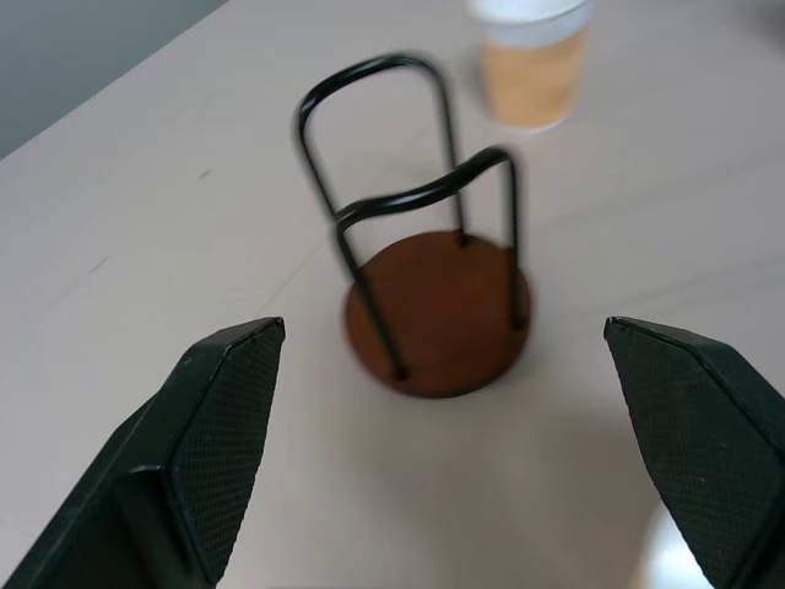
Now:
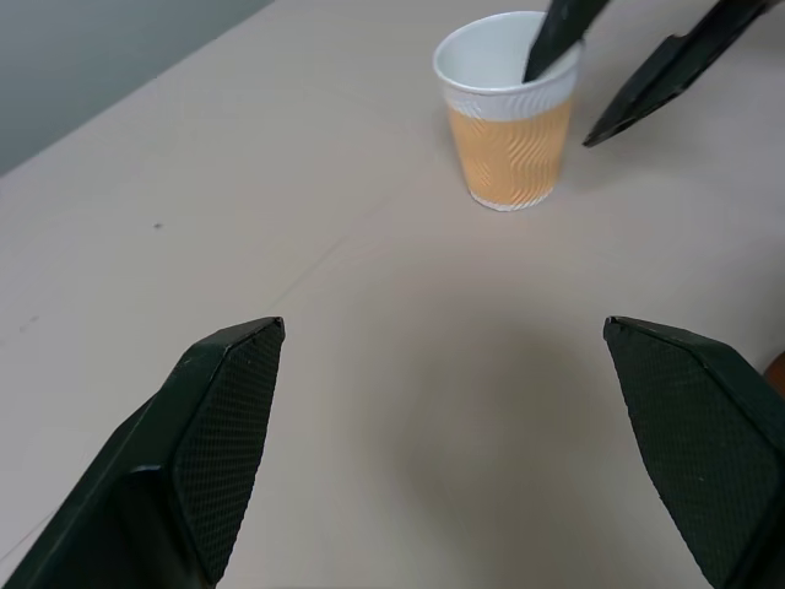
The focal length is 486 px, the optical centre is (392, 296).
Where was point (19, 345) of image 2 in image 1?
[92, 276]
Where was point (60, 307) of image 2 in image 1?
[127, 240]
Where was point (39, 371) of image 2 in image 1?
[123, 295]
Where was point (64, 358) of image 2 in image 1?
[146, 282]
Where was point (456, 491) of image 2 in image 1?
[562, 330]
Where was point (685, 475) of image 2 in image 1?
on the gripper
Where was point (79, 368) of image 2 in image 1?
[165, 288]
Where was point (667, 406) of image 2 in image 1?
on the gripper
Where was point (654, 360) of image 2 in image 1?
on the gripper
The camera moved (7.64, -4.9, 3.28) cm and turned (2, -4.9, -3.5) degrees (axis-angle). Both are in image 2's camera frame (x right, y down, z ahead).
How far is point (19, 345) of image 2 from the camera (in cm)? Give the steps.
In image 1: (92, 276)
Lens distortion: too large to triangulate
Depth ≈ 33.9 cm
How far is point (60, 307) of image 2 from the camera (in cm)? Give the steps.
In image 1: (127, 240)
Lens distortion: small
With the camera's turn undone = (127, 240) rotated by (-2, 4.9, 3.5) degrees = (183, 245)
Shift in x = 183 - 60 = 123 px
Pixels from centre = 183 - 392 = -209 px
Depth = (focal length · move right - pixels from centre · move ahead) / shift = (486 · 7.64 - (-209) · 3.28) / 123 = (3713.04 - (-685.52)) / 123 = 4398.56 / 123 = 35.8 cm
